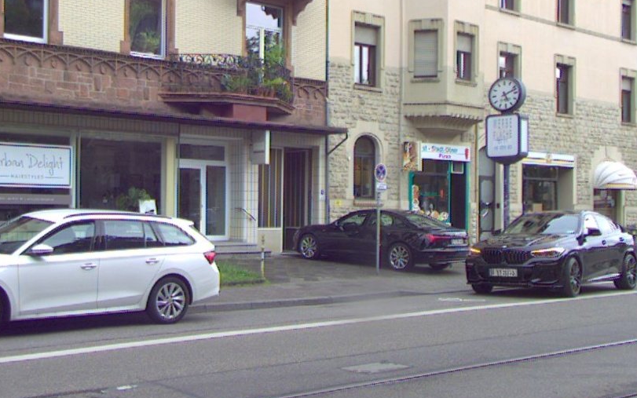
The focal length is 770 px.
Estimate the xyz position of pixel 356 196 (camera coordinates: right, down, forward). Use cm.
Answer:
(113, -7, 2535)

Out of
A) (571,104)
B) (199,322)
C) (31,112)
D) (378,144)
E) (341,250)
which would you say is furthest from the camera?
(571,104)

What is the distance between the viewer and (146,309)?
10217 millimetres

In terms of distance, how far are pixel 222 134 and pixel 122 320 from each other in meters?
12.9

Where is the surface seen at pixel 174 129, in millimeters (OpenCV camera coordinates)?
(-3985, -1844, 21104)

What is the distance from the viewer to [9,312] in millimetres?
8791

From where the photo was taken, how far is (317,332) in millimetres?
9401

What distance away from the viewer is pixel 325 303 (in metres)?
12.6

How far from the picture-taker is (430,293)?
47.5ft

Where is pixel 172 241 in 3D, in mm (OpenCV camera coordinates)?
(-2004, 560, 10475)

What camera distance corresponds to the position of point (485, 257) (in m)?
16.2

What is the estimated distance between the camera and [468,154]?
29.3m

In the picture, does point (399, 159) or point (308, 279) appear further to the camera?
point (399, 159)

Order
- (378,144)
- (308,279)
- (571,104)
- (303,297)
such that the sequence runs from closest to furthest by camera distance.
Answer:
(303,297), (308,279), (378,144), (571,104)

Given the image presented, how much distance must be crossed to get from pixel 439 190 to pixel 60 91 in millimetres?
16363

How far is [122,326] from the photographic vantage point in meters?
9.44

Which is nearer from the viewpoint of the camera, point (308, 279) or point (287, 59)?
point (308, 279)

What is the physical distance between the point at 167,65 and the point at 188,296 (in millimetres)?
10899

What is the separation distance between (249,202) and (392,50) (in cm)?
782

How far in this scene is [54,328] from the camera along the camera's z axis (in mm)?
9111

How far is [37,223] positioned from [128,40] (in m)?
15.8

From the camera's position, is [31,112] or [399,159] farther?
[399,159]

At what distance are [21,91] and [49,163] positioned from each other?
1771 millimetres
